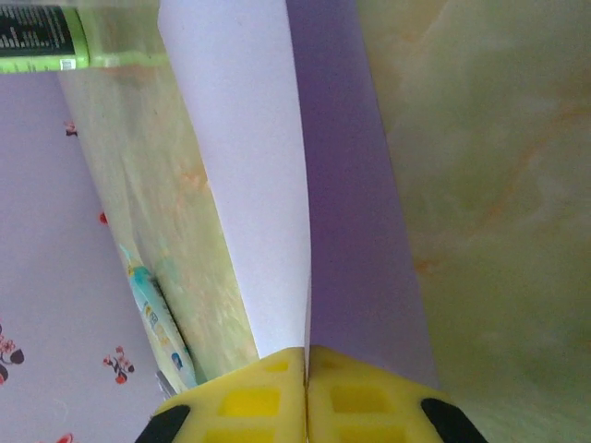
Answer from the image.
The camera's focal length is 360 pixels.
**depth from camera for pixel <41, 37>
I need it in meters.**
~0.287 m

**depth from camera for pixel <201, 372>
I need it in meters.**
~0.316 m

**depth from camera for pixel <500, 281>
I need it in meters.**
~0.065 m

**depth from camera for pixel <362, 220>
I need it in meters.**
~0.086 m

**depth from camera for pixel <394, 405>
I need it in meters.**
~0.063 m

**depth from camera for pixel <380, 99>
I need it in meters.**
~0.074 m

